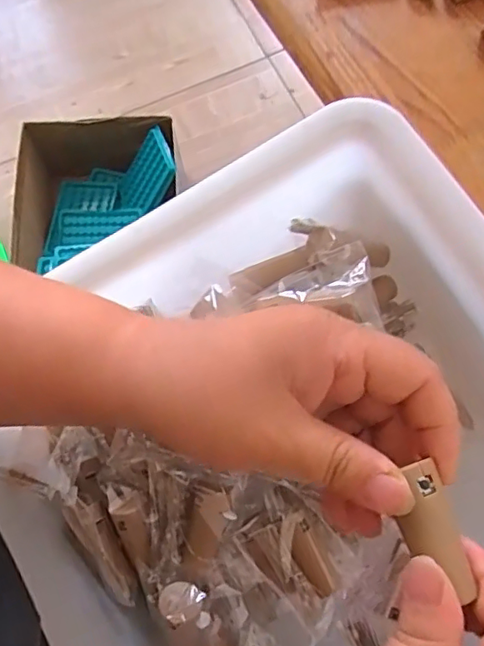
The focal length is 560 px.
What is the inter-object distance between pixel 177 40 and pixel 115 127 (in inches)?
12.51

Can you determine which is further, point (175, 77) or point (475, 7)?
point (175, 77)

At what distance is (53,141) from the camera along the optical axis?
834mm

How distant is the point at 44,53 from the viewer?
3.396 feet

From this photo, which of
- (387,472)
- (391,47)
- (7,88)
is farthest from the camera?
(7,88)

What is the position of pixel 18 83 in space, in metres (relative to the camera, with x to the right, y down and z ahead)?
(-0.386, -0.412, 0.998)

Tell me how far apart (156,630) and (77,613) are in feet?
0.260

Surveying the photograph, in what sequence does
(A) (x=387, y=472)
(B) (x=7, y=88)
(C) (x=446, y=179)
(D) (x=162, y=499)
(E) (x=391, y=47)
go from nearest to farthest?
1. (A) (x=387, y=472)
2. (C) (x=446, y=179)
3. (D) (x=162, y=499)
4. (E) (x=391, y=47)
5. (B) (x=7, y=88)

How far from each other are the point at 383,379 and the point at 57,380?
4.69 inches

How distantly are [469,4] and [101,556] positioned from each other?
1.276ft

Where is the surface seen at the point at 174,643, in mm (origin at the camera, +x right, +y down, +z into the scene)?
(-40, 190, 318)

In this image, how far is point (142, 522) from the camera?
29.8 centimetres

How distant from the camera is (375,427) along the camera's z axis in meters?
0.220

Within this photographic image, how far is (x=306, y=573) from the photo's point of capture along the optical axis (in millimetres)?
308

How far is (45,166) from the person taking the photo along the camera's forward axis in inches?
34.15

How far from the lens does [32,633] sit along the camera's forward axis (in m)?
0.210

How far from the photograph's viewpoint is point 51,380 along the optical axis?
20.7cm

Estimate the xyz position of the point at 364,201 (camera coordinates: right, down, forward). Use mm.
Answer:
(72, -70, 331)

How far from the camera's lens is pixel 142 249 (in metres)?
0.291

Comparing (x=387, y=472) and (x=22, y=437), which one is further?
(x=22, y=437)

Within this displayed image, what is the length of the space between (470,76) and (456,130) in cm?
3.8

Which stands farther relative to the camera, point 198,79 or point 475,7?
point 198,79
